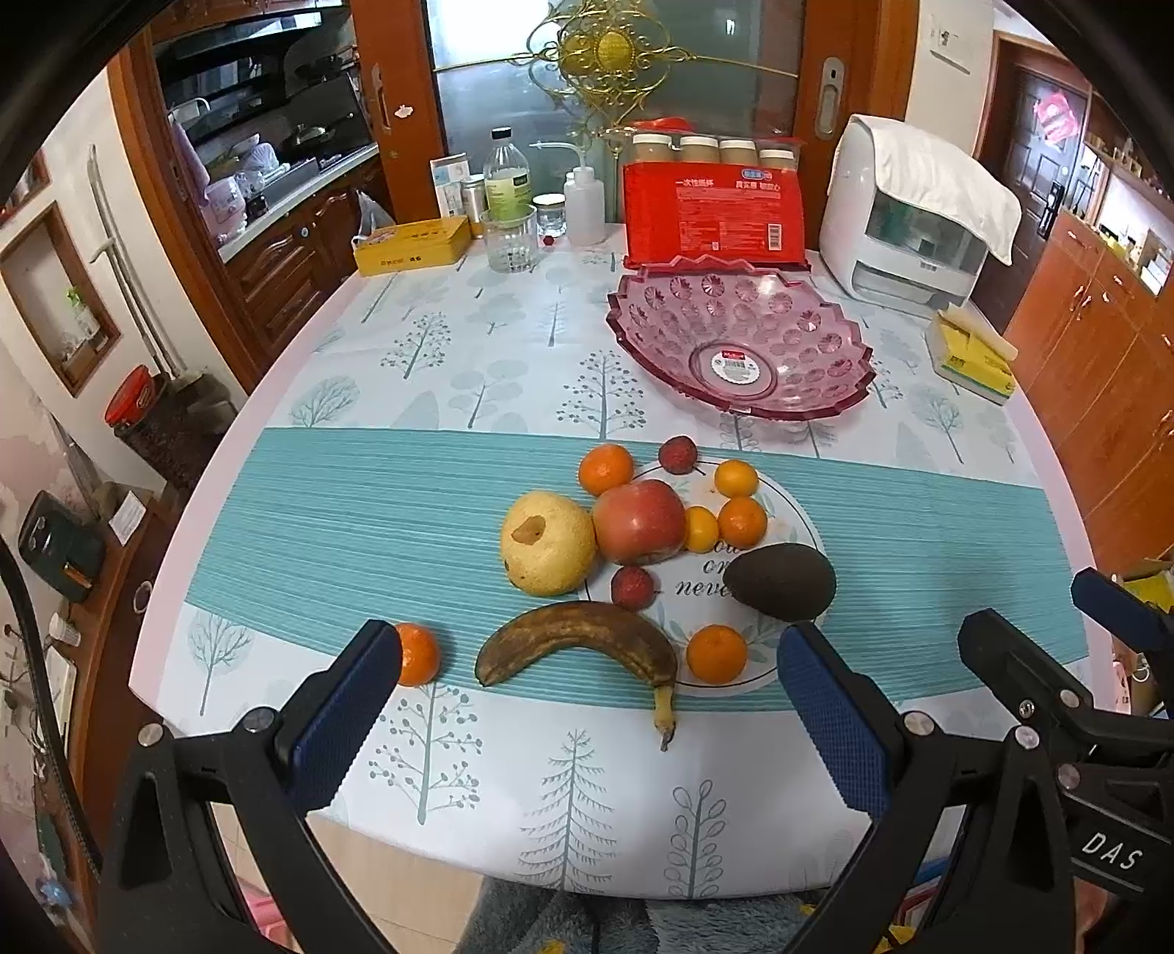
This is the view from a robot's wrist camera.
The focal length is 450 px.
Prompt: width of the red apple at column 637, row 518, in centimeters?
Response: 6.3 centimeters or so.

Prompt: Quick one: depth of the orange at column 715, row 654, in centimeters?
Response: Close to 26.7 centimeters.

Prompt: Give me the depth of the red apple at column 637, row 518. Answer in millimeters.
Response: Estimated at 299 millimeters.

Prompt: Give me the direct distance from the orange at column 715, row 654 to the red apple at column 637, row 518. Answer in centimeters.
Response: Straight line: 10.3 centimeters.

